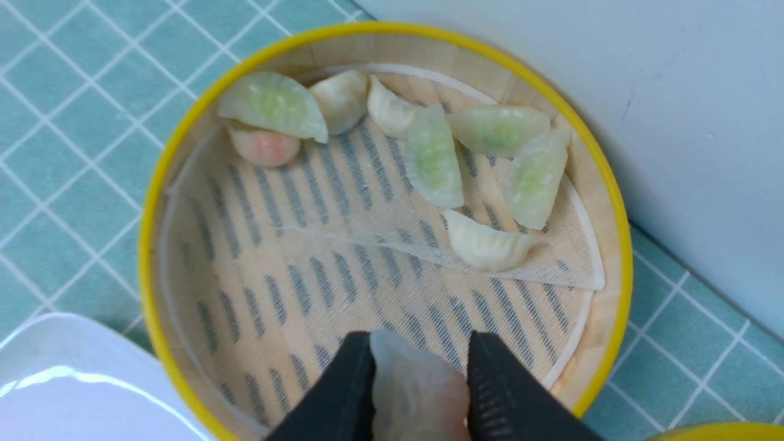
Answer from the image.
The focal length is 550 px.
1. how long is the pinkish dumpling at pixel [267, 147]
Roughly 3.7 cm.
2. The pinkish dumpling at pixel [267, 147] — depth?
Roughly 31.9 cm.
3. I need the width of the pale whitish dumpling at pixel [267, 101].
Roughly 3.1 cm.
